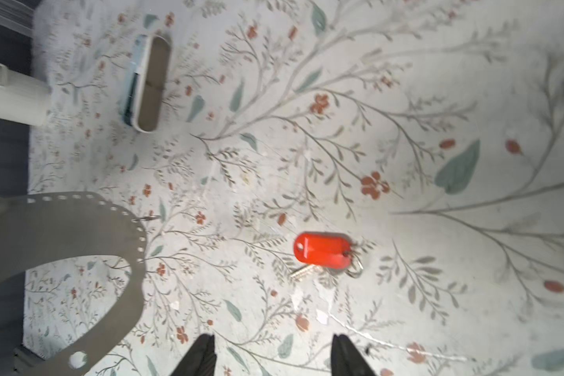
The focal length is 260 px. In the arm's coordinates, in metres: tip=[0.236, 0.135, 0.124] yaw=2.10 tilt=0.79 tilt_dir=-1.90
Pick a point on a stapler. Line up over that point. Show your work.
Stapler: at (147, 82)
Going straight down, the gripper lands at: (359, 286)
Offset right in the picture ≈ -0.228 m
Offset up in the picture ≈ 0.197 m
Picture right, in the arm's axes = (cos(yaw), sin(yaw)) = (cos(2.10), sin(2.10)) = (-0.505, 0.863)
Picture up, in the arm's axes = (-sin(yaw), cos(yaw)) = (-0.863, -0.505)
Move = offset right × picture right + offset up × picture up = -0.228 × (-0.505, 0.863) + 0.197 × (-0.863, -0.505) = (-0.055, -0.296) m
New position = tip + move = (0.236, 0.135) + (-0.055, -0.296) = (0.181, -0.161) m
Length of the move = √((-0.055)² + (-0.296)²) = 0.301 m
Lined up before moving (within 0.02 m)? 0.301 ≥ 0.02, so no
